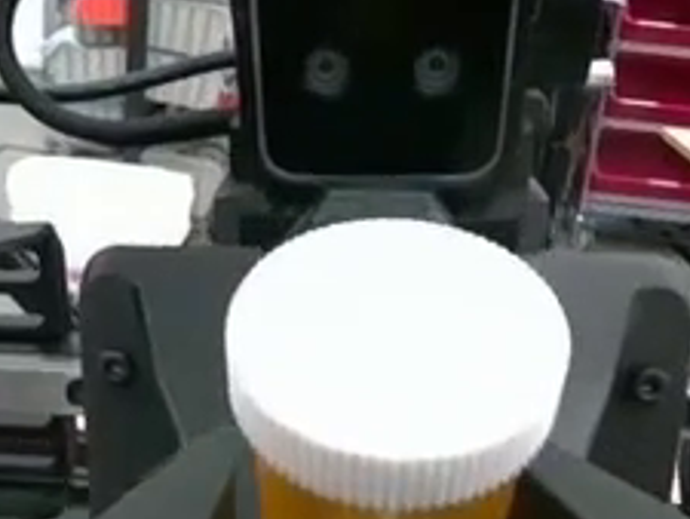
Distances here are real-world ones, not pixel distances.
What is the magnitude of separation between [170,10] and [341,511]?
2563 mm

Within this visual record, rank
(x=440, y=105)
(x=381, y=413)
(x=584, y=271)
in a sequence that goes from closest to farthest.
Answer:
(x=381, y=413) < (x=584, y=271) < (x=440, y=105)

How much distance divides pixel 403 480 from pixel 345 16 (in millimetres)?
111

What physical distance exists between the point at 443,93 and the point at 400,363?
0.350 feet

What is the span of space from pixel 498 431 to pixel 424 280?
0.02 m

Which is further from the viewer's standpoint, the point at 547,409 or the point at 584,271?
the point at 584,271

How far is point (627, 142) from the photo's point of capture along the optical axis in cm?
405.4

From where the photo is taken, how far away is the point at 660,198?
4.07 meters

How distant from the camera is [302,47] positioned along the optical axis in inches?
6.84

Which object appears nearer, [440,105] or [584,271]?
[584,271]

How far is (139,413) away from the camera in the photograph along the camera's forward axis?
0.500 feet

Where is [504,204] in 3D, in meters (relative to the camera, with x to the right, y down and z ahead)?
(0.030, -0.010, 0.192)

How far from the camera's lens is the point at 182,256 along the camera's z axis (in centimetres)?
15.8

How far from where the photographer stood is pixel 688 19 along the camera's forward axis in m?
4.10

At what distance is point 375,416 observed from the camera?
0.254 feet

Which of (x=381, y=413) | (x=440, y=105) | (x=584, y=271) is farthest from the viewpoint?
(x=440, y=105)

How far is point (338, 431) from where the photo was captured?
76 millimetres

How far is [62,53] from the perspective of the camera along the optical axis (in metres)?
2.49

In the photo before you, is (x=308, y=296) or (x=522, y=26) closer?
(x=308, y=296)

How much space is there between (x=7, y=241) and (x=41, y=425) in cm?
3.6

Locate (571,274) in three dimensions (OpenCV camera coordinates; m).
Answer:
(0.034, 0.002, 0.153)

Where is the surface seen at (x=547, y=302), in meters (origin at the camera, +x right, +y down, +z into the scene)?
(0.017, 0.004, 0.088)

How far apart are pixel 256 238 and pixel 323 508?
0.11 meters
